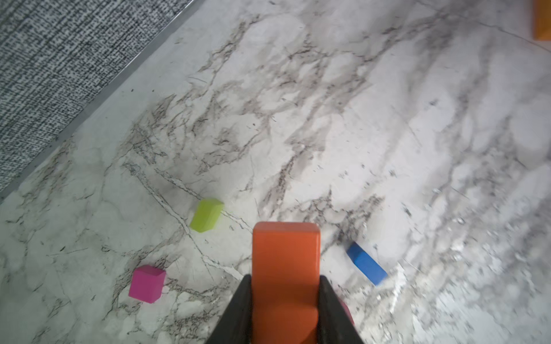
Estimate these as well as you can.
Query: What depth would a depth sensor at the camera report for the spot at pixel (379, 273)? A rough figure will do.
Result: Around 7 in.
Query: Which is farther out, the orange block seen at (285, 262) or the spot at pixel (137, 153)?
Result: The spot at pixel (137, 153).
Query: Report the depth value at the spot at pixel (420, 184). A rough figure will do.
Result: Around 8 in.
